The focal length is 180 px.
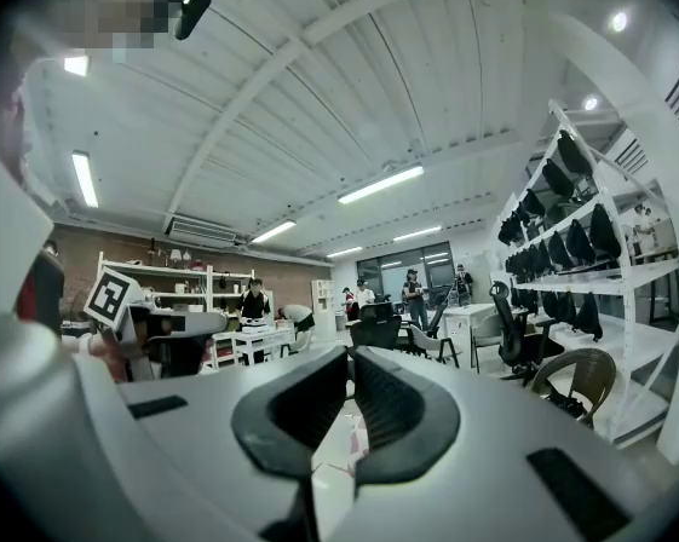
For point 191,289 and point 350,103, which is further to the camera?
point 191,289

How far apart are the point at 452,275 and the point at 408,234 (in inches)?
67.35

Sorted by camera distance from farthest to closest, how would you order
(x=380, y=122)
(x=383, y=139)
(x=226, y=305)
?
1. (x=226, y=305)
2. (x=383, y=139)
3. (x=380, y=122)

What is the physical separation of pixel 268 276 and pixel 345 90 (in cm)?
453.4

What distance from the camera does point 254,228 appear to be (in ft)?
12.88

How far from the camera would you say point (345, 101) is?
130.1 centimetres

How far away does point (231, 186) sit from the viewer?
2.40 m

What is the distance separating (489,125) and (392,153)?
1.29 metres

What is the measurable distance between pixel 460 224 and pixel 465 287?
1733 millimetres

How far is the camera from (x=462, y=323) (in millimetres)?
3958

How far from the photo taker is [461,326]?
13.056ft

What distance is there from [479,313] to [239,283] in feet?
15.60

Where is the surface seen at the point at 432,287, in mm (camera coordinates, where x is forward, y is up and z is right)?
(4667, -478, 2564)

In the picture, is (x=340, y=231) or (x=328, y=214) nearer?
(x=328, y=214)

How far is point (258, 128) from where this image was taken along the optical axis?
4.985 ft

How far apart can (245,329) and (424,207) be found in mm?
4143

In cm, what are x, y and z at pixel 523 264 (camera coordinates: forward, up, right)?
(135.7, 3.8, 188.2)

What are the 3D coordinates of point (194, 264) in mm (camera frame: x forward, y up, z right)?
(3137, 93, -2876)

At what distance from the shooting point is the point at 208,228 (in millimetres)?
3250

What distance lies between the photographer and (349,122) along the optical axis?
1561 millimetres

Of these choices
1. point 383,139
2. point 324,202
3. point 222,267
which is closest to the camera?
point 383,139

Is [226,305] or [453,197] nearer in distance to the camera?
[453,197]

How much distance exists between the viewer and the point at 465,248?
436.2cm
